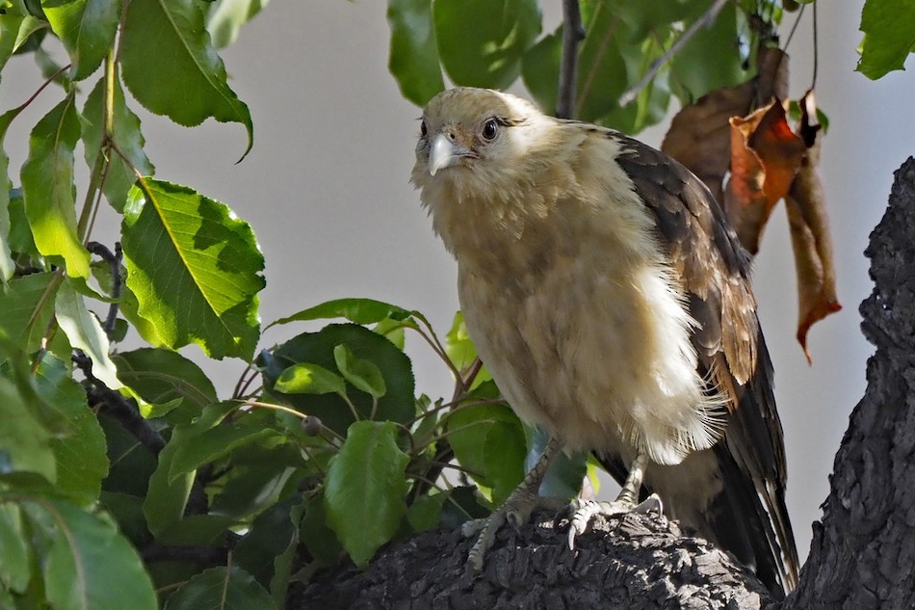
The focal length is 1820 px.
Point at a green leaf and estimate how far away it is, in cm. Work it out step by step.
Position in the image: (54, 187)
Edge pixels: (54, 106), (70, 275)
Apparent size = sqrt((70 - 54)^2 + (275 - 106)^2) = 170 px
Real size ≈ 8.1 cm
Distance from the camera = focal length * real size / apparent size = 1820 * 8.1 / 170 = 86.7 cm
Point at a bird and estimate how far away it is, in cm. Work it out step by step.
Position in the image: (613, 319)
Edge pixels: (463, 90), (782, 593)
Apparent size = sqrt((782 - 463)^2 + (593 - 90)^2) = 596 px
Real size ≈ 36.8 cm
Distance from the camera = focal length * real size / apparent size = 1820 * 36.8 / 596 = 112.4 cm
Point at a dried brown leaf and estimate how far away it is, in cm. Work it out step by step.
Position in the image: (810, 233)
Edge pixels: (807, 92), (810, 360)
Apparent size = sqrt((810 - 807)^2 + (360 - 92)^2) = 268 px
Real size ≈ 16.6 cm
Distance from the camera = focal length * real size / apparent size = 1820 * 16.6 / 268 = 112.7 cm
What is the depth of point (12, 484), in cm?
66.0
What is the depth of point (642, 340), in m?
1.087
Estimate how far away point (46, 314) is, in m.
0.866
